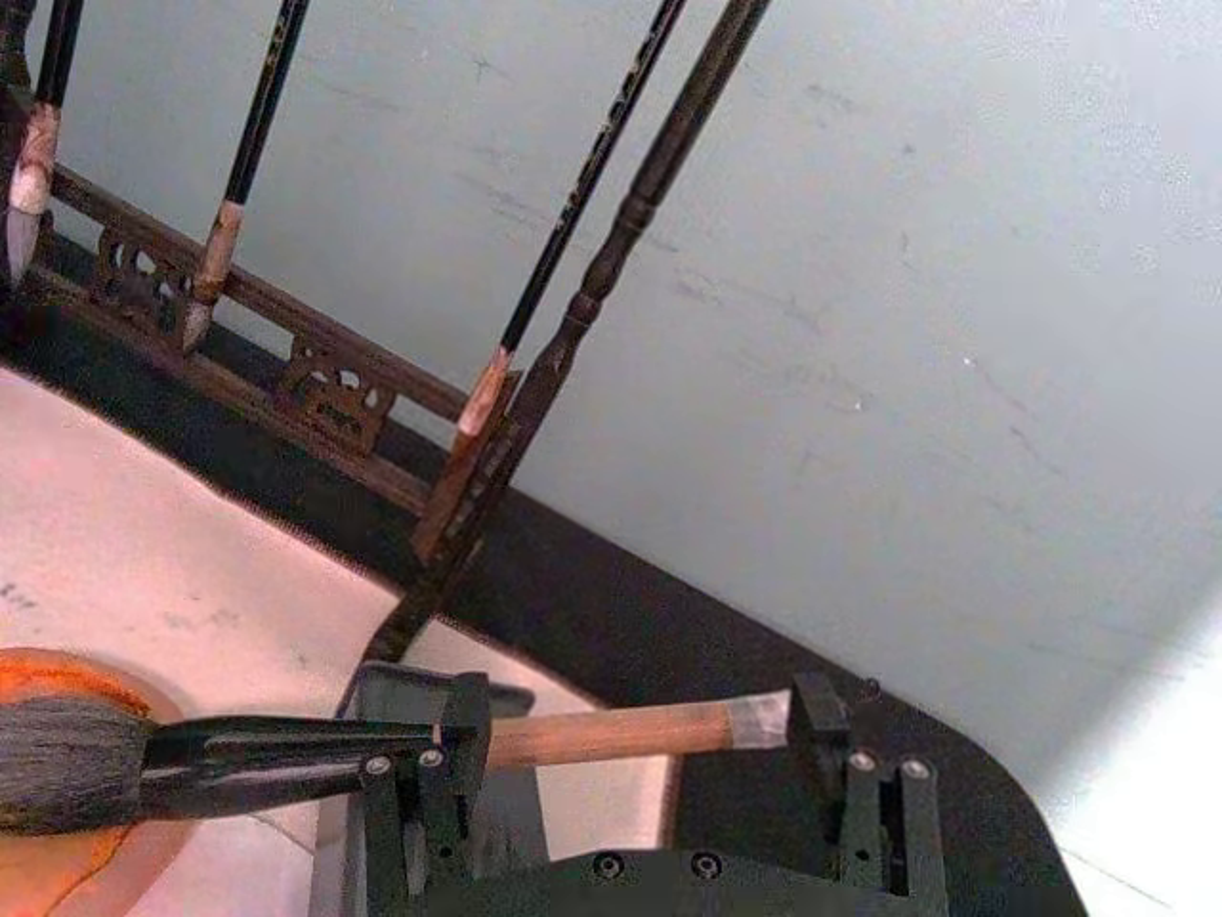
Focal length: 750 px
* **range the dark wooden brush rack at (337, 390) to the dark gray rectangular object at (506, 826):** 19.9 centimetres
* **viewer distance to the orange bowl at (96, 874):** 18.9 centimetres
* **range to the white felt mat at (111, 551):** 29.6 centimetres
